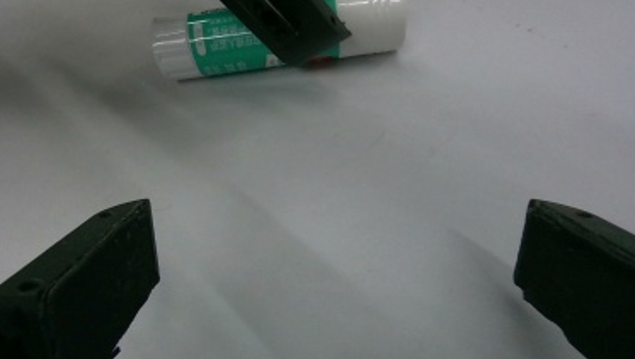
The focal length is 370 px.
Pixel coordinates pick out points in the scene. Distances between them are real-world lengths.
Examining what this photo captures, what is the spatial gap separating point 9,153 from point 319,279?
138 mm

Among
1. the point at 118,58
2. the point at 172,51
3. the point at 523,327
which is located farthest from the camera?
the point at 118,58

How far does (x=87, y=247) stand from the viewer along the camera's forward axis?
64 millimetres

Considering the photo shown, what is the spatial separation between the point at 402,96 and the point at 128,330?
0.410ft

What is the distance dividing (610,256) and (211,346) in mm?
97

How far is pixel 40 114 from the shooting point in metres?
0.155

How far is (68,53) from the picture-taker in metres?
0.175

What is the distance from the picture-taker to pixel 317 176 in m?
0.130

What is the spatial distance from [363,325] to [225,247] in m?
0.049

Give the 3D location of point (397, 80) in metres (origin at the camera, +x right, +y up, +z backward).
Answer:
(0.032, 0.039, -0.149)

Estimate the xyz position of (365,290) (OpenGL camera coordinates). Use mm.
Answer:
(14, -33, -110)

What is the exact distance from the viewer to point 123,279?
0.073 metres

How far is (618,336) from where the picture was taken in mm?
65

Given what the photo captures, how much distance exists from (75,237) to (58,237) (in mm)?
74

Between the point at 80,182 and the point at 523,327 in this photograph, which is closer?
the point at 523,327

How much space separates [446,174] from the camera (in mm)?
127

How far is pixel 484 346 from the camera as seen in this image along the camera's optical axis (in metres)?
0.101

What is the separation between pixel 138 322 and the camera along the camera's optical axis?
0.357 feet

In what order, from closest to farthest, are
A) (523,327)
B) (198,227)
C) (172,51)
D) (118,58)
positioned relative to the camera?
(523,327) < (198,227) < (172,51) < (118,58)

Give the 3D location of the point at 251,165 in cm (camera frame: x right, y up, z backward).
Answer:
(-2.4, 0.5, -13.4)

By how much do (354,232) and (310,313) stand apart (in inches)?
1.14

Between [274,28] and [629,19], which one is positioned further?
[629,19]

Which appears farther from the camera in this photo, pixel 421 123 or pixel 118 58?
pixel 118 58
